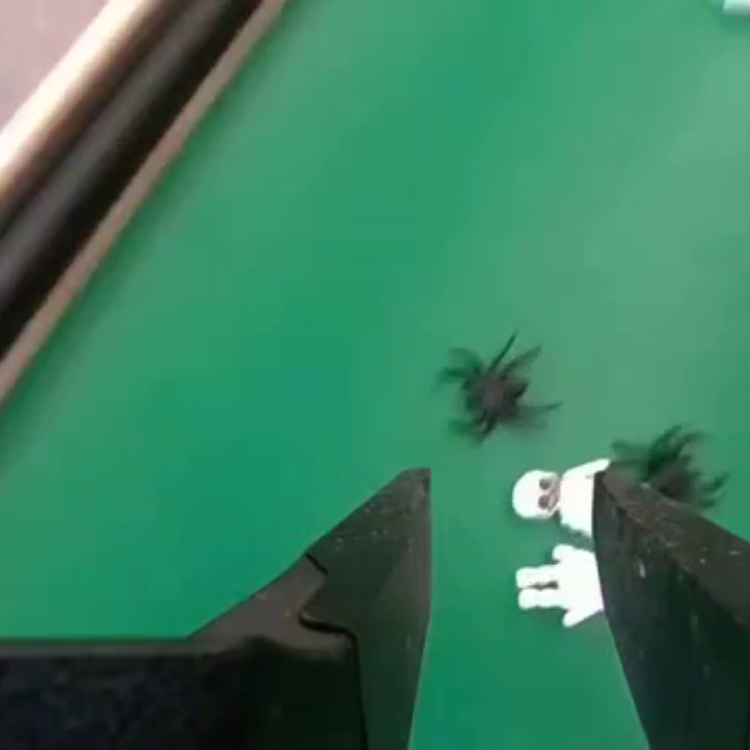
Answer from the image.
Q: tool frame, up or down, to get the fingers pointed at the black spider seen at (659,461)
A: Move the gripper down.
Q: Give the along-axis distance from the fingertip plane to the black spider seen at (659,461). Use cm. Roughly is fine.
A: 8 cm more.
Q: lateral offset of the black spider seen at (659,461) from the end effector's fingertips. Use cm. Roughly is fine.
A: Should be 5 cm to the right.
